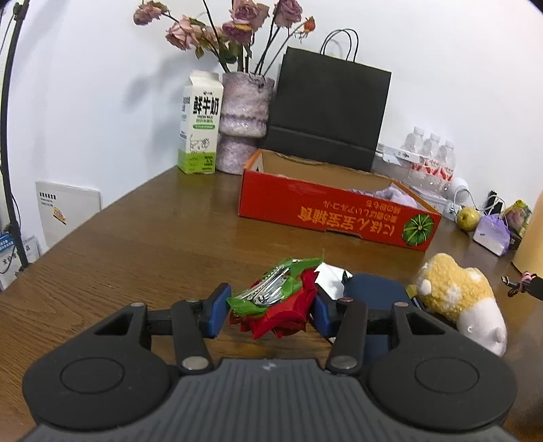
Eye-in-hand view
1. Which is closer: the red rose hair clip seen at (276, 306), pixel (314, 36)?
The red rose hair clip seen at (276, 306).
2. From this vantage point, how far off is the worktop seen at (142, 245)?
260mm.
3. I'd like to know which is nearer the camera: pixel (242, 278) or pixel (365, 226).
Pixel (242, 278).
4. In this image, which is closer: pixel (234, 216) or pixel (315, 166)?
Pixel (234, 216).
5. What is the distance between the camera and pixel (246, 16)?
354mm.
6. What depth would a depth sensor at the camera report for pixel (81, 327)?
143mm.
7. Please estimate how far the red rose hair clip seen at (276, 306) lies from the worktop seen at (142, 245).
203mm.
